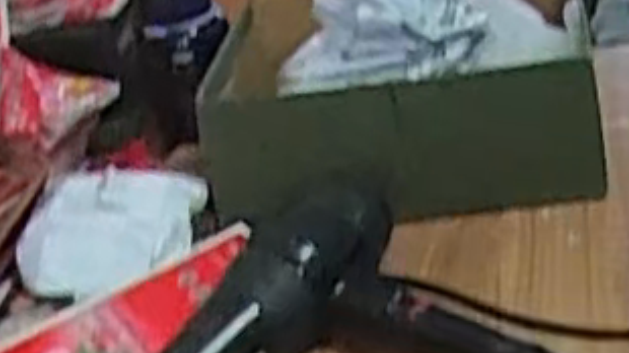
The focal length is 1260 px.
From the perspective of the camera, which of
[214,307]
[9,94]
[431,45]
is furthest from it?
[9,94]

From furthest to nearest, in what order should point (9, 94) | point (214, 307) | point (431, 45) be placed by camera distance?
point (9, 94), point (431, 45), point (214, 307)

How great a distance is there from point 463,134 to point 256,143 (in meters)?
0.17

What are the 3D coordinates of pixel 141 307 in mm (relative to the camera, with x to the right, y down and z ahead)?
(-126, 95, 944)

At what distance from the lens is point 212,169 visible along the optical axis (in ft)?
3.54

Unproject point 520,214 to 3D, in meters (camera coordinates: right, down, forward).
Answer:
(0.164, 0.030, 1.000)

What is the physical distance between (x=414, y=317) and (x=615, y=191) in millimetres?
232

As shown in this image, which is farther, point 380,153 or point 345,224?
point 380,153

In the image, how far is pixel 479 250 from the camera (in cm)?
96.5

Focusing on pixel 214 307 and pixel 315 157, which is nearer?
pixel 214 307

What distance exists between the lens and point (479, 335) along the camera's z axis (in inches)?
33.34

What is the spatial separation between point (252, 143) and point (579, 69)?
0.895 ft

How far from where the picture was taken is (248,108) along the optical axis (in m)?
1.02

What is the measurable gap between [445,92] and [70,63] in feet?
1.41

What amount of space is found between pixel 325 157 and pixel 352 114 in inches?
2.09

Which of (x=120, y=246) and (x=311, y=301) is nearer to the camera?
(x=311, y=301)

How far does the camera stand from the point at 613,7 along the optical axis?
2.44m

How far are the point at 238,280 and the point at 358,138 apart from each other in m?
0.20

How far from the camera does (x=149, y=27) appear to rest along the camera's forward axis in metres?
1.17

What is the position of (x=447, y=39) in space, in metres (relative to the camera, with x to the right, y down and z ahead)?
(0.103, -0.106, 0.967)

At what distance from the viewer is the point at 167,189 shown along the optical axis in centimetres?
104.2

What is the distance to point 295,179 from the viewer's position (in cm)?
106.8

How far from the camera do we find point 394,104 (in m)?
0.99
